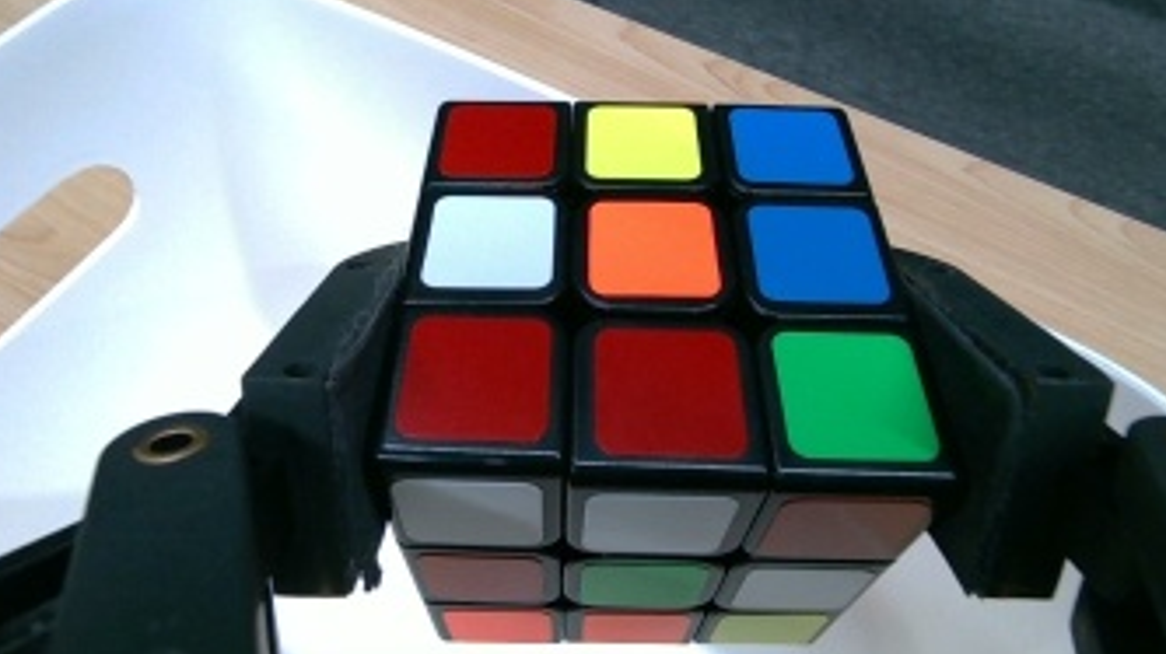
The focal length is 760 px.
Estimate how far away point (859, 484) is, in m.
0.074
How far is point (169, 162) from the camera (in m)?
0.217
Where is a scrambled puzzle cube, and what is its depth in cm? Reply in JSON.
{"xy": [660, 379], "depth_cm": 7.9}
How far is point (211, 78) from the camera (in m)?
0.209
